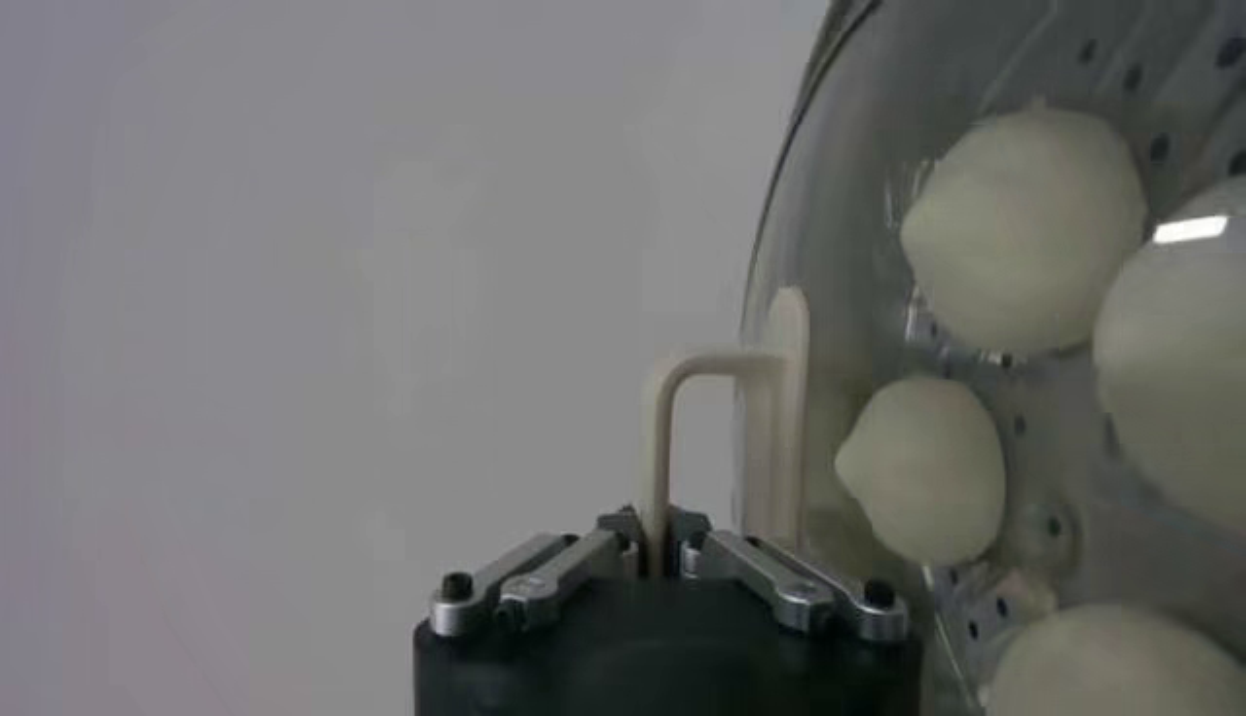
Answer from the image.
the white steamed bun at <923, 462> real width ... 56 millimeters.
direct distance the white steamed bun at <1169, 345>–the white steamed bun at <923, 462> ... 122 millimeters.
